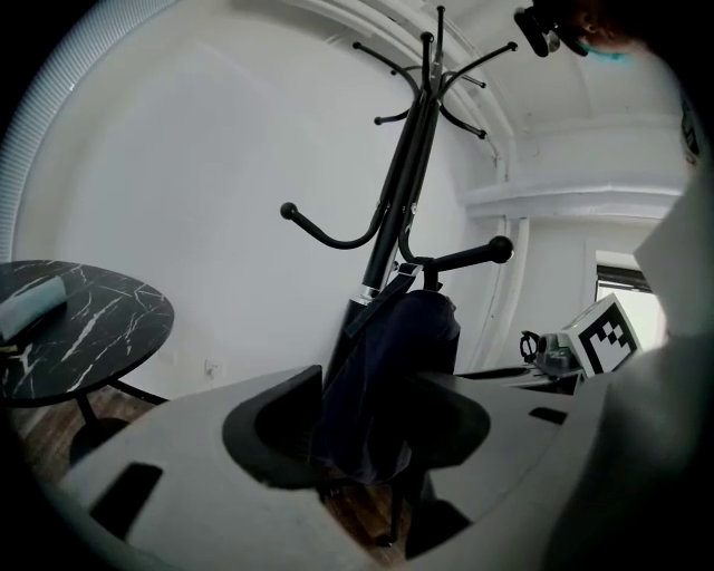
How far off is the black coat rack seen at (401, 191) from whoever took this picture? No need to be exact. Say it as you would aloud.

twenty centimetres

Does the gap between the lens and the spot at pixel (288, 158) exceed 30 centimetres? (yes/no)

yes

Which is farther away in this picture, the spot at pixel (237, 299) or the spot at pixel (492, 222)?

the spot at pixel (492, 222)

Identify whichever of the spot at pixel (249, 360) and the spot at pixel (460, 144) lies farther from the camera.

the spot at pixel (460, 144)

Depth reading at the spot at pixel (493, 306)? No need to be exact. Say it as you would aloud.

one hundred fourteen centimetres

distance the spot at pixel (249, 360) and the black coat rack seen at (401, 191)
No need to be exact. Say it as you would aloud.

ninety-two centimetres

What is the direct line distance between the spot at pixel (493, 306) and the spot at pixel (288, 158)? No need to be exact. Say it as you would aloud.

one hundred sixty-nine centimetres

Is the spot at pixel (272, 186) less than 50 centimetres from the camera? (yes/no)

no

